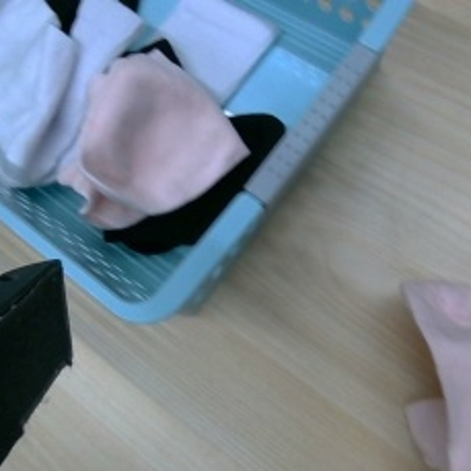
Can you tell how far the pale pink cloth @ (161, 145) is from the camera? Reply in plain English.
The pale pink cloth @ (161, 145) has a depth from the camera of 23.8 cm.
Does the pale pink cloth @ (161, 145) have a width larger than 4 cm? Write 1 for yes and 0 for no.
1
